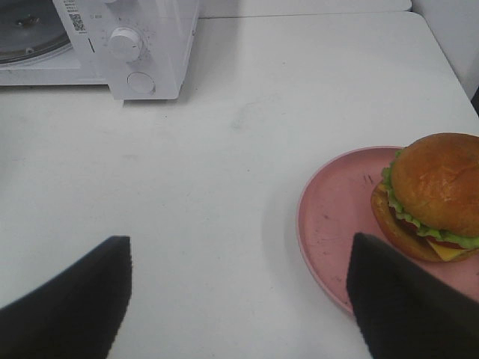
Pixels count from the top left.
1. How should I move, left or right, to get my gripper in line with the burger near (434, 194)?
right
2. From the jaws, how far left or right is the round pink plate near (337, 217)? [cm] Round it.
right by 11cm
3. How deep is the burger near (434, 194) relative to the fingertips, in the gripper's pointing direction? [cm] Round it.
about 19cm
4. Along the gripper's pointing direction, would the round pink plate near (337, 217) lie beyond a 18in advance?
no
